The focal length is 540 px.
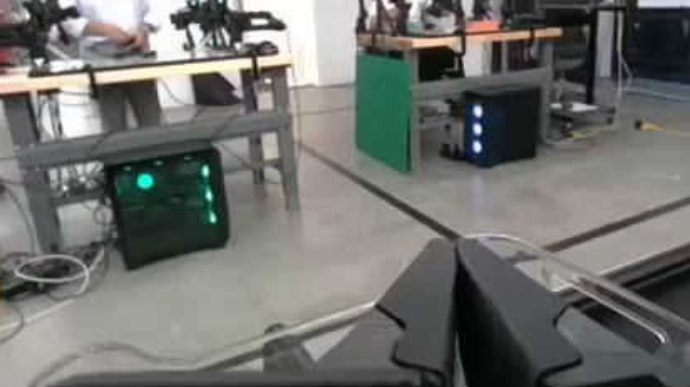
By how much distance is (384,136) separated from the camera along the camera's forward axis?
3.31m

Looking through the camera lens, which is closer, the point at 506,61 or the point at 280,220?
the point at 280,220

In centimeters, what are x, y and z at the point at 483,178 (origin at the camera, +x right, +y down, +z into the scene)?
(77.9, -8.6, 298.7)

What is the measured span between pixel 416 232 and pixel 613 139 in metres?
1.90

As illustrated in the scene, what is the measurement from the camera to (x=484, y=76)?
121.45 inches

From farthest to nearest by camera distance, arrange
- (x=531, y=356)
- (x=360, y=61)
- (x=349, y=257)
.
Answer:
(x=360, y=61) → (x=349, y=257) → (x=531, y=356)

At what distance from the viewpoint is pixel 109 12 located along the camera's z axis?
261.9cm

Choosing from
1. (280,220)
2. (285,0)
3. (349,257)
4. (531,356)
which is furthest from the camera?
(285,0)

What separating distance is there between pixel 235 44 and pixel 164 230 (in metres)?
0.93

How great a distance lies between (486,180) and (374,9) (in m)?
1.35

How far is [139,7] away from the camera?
8.834ft

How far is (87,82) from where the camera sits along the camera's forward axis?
2.33 meters

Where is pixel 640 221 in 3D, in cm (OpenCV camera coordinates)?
(130.5, 12.7, 227.2)

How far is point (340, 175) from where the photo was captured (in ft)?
10.66

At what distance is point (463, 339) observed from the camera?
9.1 centimetres

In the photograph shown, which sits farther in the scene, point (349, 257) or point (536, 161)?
point (536, 161)

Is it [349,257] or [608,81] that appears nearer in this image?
[349,257]

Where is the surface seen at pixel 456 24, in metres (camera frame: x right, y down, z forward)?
(0.653, -0.990, 3.084)

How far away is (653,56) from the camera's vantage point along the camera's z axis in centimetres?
434.0

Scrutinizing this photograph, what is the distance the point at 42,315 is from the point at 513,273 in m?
2.32

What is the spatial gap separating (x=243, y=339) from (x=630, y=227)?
1654 millimetres

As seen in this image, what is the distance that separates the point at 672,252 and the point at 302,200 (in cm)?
248.5

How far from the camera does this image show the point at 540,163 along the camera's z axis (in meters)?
3.15
